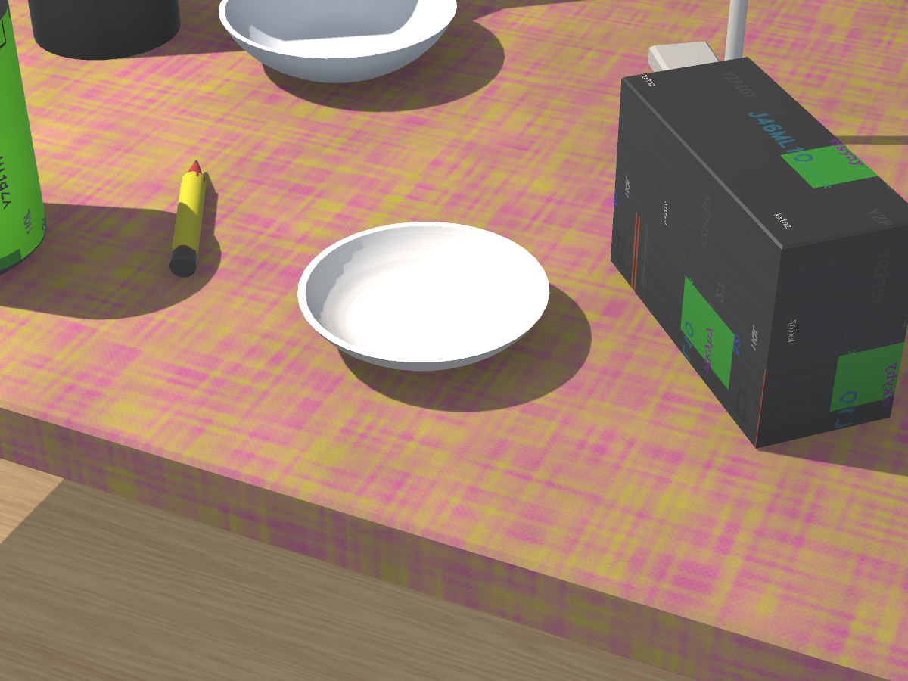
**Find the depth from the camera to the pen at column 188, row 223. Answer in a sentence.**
The depth of the pen at column 188, row 223 is 69.1 centimetres.

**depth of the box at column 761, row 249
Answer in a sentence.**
The distance between the lens and the box at column 761, row 249 is 55.1 centimetres.

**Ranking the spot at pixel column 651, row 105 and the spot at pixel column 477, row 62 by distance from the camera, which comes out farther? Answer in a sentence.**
Checking the spot at pixel column 651, row 105 against the spot at pixel column 477, row 62, the farther from the camera turns out to be the spot at pixel column 477, row 62.

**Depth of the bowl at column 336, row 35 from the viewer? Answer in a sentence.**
From the viewpoint of this photo, the bowl at column 336, row 35 is 85.2 centimetres away.

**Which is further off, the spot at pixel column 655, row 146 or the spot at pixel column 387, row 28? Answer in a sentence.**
Between the spot at pixel column 387, row 28 and the spot at pixel column 655, row 146, the one that lies farther from the camera is the spot at pixel column 387, row 28.

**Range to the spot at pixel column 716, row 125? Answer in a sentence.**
Measured from the camera, the spot at pixel column 716, row 125 is 60.4 centimetres away.

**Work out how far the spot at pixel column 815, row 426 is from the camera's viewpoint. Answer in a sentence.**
The camera is separated from the spot at pixel column 815, row 426 by 59.0 centimetres.

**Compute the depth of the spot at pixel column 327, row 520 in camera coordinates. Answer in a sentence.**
From where the picture was taken, the spot at pixel column 327, row 520 is about 56.9 centimetres away.

